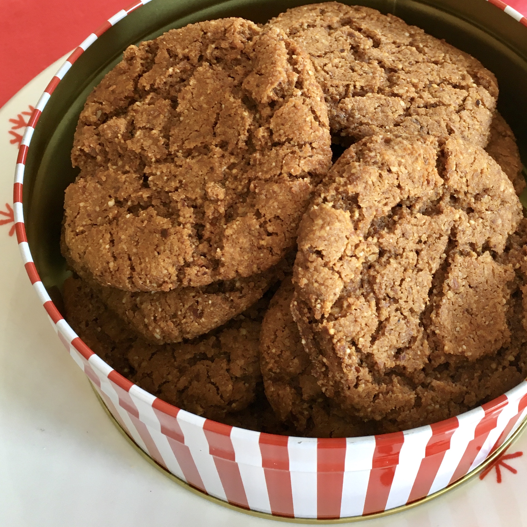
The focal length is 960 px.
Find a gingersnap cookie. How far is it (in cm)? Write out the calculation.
Location: (417, 280)
Opposite edges: (407, 427), (428, 138)
Apparent size = √((428 − 407)² + (427 − 138)²) = 290 px
Physical size ≈ 7.9 cm
Distance from the camera = focal length × physical size / apparent size = 960 × 7.9 / 290 = 26.2 cm
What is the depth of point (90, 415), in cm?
29.6
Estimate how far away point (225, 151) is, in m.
0.273
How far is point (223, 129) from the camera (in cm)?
27.5
